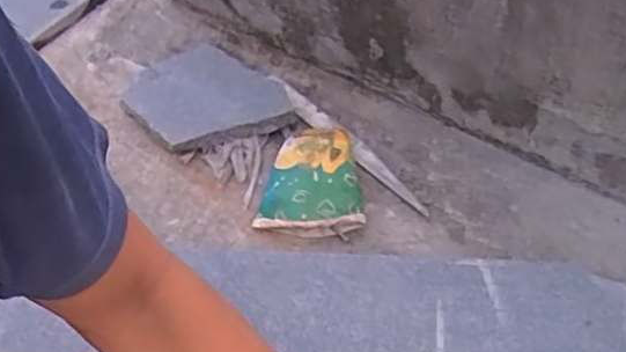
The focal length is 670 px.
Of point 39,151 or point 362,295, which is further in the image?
point 362,295

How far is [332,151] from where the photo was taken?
2.378 feet

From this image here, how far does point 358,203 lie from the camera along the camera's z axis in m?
0.69

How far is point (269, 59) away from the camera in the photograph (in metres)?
0.88

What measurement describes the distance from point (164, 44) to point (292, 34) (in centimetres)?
19.9

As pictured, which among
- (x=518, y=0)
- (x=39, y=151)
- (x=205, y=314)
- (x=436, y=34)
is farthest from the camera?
(x=436, y=34)

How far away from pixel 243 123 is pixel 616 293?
1.398 feet

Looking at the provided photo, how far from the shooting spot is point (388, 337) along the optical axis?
59.9cm

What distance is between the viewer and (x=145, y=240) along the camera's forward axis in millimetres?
391

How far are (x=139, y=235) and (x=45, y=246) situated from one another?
8.3 centimetres

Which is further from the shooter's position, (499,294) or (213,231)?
(213,231)

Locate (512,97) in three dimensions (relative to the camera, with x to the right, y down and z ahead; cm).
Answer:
(20.0, -7.7, 67.4)

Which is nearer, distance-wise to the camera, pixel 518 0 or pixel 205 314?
pixel 205 314

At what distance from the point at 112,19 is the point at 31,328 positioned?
51.0 centimetres

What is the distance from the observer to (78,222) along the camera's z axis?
321mm

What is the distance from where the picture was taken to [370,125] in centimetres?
78.7

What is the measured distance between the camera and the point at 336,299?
0.63 m

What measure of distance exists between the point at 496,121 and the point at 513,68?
0.08 meters

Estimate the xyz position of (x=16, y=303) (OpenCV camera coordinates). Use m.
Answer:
(-0.294, 0.128, 0.669)

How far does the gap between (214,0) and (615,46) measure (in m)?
0.53

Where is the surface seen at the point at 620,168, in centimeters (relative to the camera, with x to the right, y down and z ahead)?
(29.9, -0.7, 64.6)

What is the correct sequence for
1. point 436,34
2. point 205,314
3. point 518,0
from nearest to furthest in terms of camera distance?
point 205,314 < point 518,0 < point 436,34

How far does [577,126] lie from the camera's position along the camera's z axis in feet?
2.11
